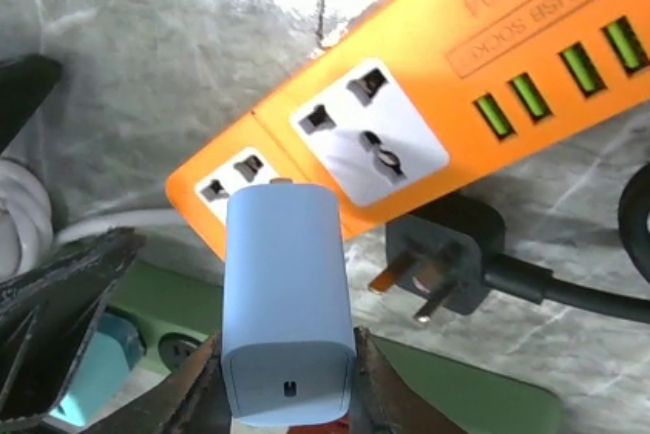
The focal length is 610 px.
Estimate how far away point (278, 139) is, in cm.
17.5
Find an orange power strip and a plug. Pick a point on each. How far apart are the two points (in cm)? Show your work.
Orange power strip: pixel (570, 13), depth ≈ 12.3 cm
Plug: pixel (443, 244), depth ≈ 18.6 cm
Difference across the image ≈ 4.6 cm
Depth difference = 18.6 - 12.3 = 6.3 cm
Total distance = sqrt(difference across the image^2 + depth difference^2) = sqrt(4.6^2 + 6.3^2) = 7.8 cm
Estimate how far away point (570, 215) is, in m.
0.19
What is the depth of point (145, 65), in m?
0.22
